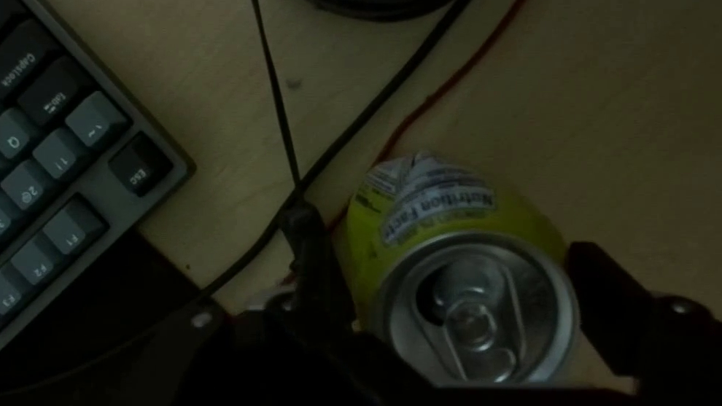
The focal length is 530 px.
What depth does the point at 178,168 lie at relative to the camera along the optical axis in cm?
21.9

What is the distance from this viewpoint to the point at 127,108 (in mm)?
216

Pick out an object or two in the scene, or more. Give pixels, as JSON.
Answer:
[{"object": "red cord", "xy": [497, 32]}, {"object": "black cord", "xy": [397, 80]}]

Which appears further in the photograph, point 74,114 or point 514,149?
point 514,149

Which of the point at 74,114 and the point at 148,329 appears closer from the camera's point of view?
the point at 74,114

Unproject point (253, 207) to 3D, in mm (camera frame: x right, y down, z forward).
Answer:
(-50, 2, 250)

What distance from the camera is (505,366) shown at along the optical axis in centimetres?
14.6

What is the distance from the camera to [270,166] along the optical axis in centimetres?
24.6

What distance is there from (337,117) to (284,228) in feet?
0.182

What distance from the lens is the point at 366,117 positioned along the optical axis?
24.0 centimetres

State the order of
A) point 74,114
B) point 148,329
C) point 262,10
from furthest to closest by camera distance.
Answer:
point 148,329
point 262,10
point 74,114

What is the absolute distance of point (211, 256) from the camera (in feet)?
0.833

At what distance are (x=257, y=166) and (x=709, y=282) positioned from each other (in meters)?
0.224

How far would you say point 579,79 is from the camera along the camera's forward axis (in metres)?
0.241

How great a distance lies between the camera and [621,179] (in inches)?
9.88

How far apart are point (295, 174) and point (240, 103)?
4.0 cm

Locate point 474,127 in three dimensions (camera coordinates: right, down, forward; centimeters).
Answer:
(5.2, -3.4, 24.5)

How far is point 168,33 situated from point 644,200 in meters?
0.229
